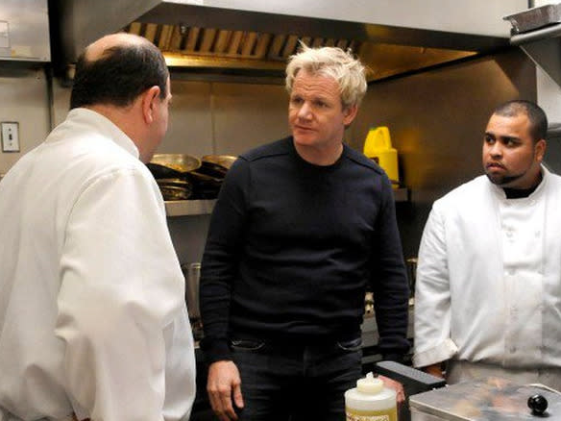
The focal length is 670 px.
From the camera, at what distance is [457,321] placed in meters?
2.14

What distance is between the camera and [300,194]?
1877mm

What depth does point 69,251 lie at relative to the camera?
1.08 meters

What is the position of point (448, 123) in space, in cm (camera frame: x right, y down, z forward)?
(76, -39, 304)

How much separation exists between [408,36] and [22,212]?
174 cm

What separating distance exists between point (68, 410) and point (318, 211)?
907 mm

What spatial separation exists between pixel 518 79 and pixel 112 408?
2231 millimetres

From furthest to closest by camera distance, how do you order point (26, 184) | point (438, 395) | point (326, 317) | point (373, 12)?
point (373, 12) > point (326, 317) > point (26, 184) > point (438, 395)

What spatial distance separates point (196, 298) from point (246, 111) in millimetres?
1012

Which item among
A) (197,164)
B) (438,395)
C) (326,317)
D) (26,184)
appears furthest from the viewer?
(197,164)

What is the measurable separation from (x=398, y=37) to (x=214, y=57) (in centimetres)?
83

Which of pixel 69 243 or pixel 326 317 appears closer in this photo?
pixel 69 243

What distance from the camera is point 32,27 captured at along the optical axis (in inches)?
106

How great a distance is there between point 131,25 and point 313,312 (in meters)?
1.25

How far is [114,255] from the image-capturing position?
108cm

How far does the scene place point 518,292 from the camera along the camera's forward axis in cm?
208

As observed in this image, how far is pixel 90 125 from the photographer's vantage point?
1261 millimetres

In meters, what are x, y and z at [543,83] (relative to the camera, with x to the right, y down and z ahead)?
(1.03, -0.50, 2.63)

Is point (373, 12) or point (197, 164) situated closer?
point (373, 12)

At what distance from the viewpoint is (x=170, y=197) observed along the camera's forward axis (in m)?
2.56

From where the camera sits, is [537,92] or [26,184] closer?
[26,184]

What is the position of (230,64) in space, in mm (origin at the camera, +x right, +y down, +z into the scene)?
(-224, -647, 2972)

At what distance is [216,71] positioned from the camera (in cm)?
303
